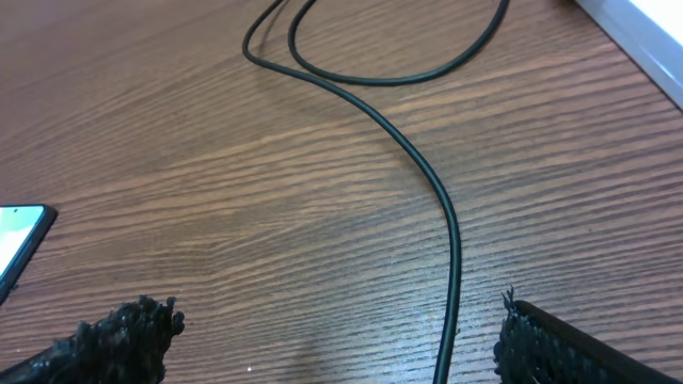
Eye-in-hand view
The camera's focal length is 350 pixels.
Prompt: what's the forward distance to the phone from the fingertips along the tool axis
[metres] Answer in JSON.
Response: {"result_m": 0.15}

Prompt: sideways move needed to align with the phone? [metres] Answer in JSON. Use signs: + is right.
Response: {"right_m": -0.24}

